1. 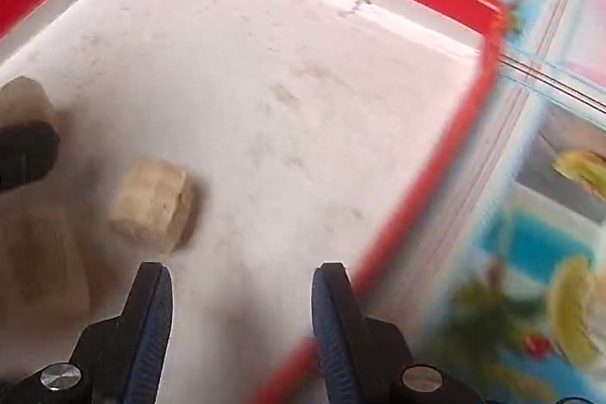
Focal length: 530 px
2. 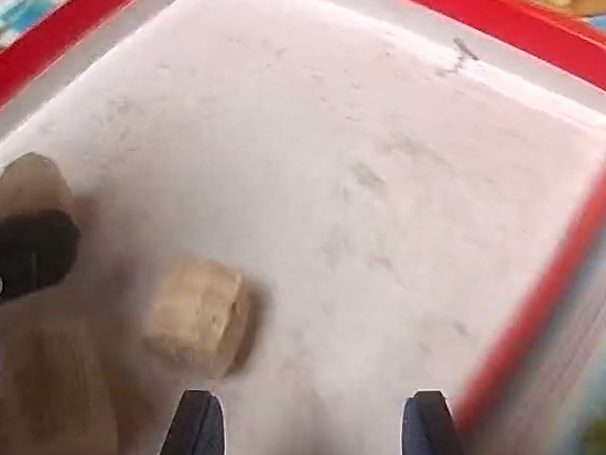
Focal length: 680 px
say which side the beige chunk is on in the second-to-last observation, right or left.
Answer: left
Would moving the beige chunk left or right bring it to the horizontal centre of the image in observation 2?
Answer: right
